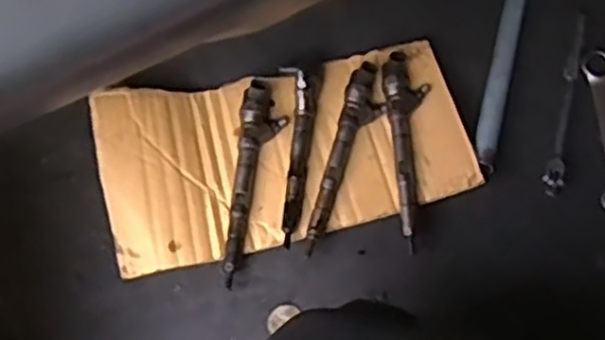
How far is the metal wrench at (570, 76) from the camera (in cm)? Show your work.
Edge pixels: (577, 15), (552, 196)
True size across the view ≈ 21.3 cm
Size in the image = √((577 − 552)² + (196 − 15)²) = 183 px
Focal length ≈ 740 px
Distance from the camera = focal length × true size / size in the image = 740 × 21.3 / 183 = 86.1 cm
